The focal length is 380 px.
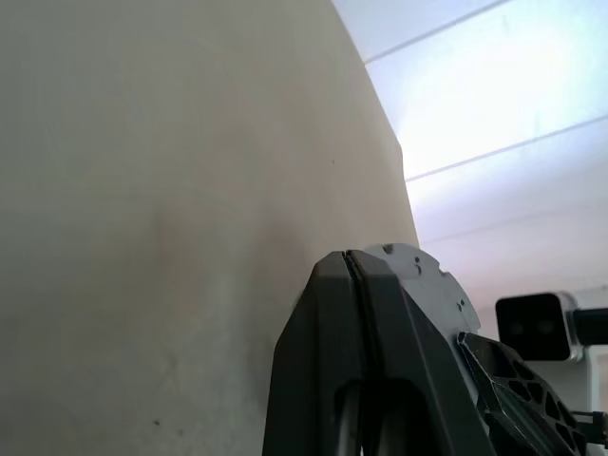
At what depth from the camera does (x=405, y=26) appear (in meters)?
0.601

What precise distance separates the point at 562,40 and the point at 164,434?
839 mm

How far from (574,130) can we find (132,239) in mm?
993

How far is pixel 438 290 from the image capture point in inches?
4.79

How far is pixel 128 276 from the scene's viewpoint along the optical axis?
10.2cm

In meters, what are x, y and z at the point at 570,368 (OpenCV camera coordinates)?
(0.143, 0.075, 0.199)

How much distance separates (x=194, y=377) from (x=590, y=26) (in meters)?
0.840

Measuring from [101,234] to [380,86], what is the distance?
2.252 feet

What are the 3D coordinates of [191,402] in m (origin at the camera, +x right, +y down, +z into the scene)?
(-0.033, 0.051, 0.109)

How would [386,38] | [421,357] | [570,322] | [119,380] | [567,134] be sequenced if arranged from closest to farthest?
[421,357] < [119,380] < [570,322] < [386,38] < [567,134]

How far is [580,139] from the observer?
0.841m

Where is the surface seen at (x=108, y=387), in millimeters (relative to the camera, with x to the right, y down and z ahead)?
(-46, 37, 88)

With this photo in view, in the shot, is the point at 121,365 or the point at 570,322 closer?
the point at 121,365

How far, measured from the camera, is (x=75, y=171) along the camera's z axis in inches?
3.83

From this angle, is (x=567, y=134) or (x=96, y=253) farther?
(x=567, y=134)

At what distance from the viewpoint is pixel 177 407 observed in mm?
104

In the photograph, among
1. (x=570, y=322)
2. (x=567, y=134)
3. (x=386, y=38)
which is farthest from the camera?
(x=567, y=134)

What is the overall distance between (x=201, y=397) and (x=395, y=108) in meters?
0.730

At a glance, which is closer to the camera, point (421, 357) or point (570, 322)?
point (421, 357)

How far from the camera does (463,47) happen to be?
646mm

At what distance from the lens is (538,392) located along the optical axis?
12.4 centimetres

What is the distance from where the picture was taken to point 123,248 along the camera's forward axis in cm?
10.3

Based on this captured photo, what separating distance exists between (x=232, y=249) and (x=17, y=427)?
89mm
